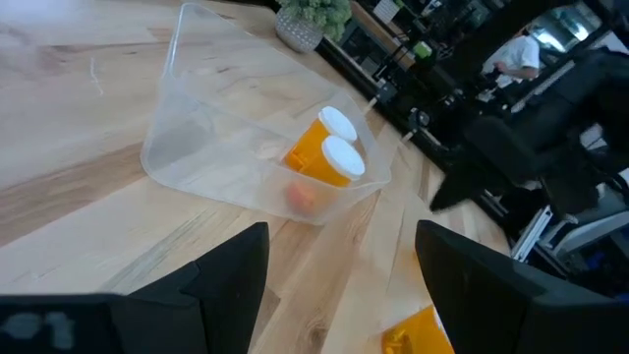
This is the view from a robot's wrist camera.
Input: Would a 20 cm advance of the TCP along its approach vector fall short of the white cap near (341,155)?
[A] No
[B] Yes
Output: A
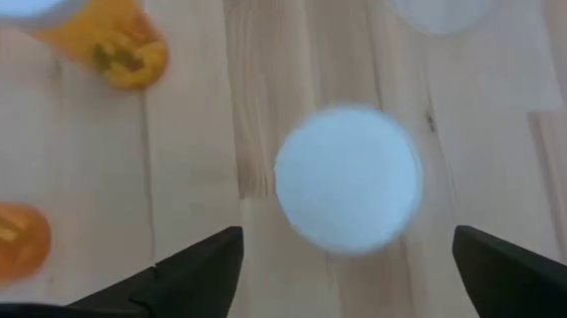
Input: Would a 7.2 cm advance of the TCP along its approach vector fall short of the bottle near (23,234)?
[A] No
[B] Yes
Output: A
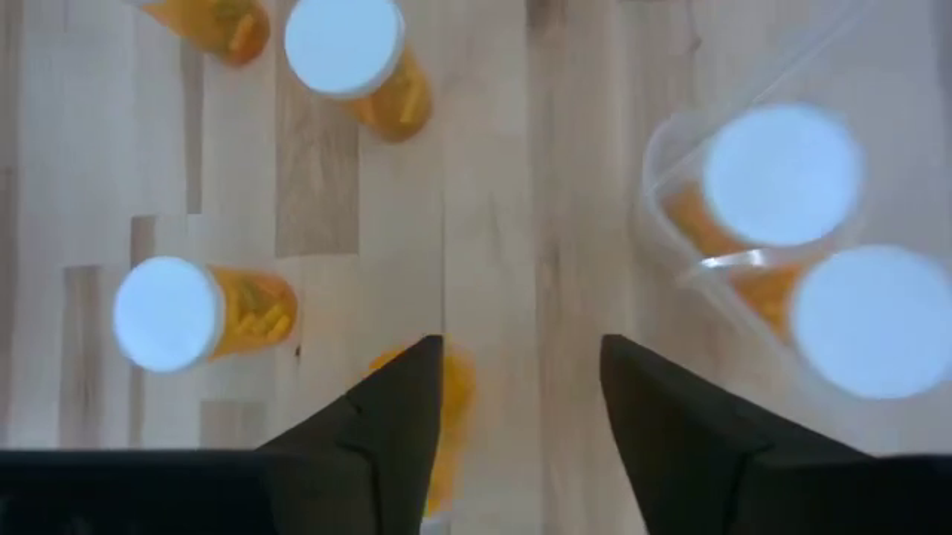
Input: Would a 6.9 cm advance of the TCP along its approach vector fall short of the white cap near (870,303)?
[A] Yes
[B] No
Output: B
